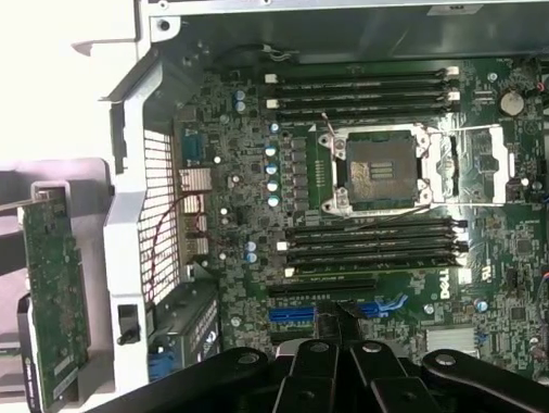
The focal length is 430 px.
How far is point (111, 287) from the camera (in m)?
0.207
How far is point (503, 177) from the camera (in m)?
0.314
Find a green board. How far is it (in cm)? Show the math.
Location: (498, 273)
Endpoints: (206, 223), (542, 217)
Apparent size = sqrt((542 - 206)**2 + (223 - 217)**2) = 336 px
True size ~ 28.6 cm
Depth = focal length * true size / apparent size = 430 * 28.6 / 336 = 36.6 cm
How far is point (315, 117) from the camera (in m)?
0.355
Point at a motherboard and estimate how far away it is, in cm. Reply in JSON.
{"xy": [380, 186], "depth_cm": 35.8}
